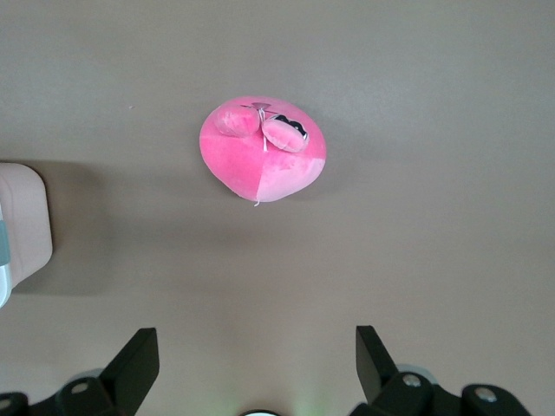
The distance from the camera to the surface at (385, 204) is 58.7 centimetres.
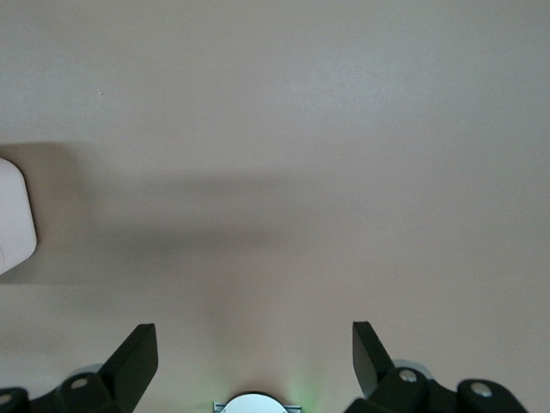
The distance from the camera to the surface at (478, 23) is 50.4 centimetres.
